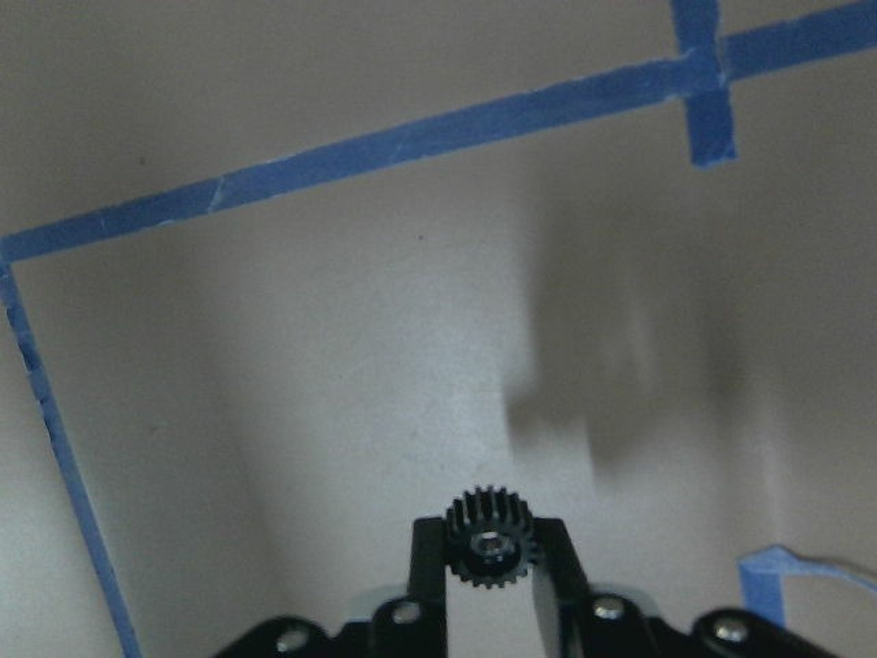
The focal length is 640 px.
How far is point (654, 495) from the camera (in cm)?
17.6
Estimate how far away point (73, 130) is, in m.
0.21
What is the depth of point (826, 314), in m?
0.15
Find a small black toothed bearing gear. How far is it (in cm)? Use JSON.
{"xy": [491, 542], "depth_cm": 14.6}
